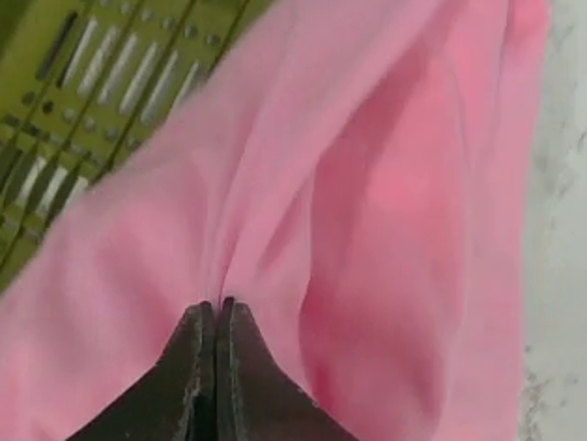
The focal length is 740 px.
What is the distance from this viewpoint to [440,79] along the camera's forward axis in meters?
0.218

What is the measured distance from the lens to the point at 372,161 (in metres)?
0.212

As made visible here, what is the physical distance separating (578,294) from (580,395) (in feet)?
0.171

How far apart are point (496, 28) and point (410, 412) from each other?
11.8cm

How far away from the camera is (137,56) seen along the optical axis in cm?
44.5

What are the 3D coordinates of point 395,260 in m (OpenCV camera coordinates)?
(0.028, 0.011, 0.210)

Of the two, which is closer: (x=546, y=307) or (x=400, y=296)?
(x=400, y=296)

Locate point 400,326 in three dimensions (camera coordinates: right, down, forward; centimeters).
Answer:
(2.9, 2.9, 20.7)

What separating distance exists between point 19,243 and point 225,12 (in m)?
0.187

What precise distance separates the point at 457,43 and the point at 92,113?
0.277 meters

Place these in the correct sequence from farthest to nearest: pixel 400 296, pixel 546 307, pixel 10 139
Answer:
pixel 10 139
pixel 546 307
pixel 400 296

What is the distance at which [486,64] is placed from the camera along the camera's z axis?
229mm

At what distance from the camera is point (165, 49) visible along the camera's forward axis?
0.443 m

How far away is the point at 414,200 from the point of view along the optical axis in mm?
213

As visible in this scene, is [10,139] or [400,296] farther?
[10,139]

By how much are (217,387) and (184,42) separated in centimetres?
37.1

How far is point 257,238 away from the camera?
16.3 cm

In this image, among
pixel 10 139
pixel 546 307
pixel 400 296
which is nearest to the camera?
pixel 400 296

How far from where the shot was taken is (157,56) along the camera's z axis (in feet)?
1.452

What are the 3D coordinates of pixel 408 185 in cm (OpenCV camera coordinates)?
(3.2, -1.0, 21.3)

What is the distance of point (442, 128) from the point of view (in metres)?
0.217

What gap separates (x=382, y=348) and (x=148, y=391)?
0.119m
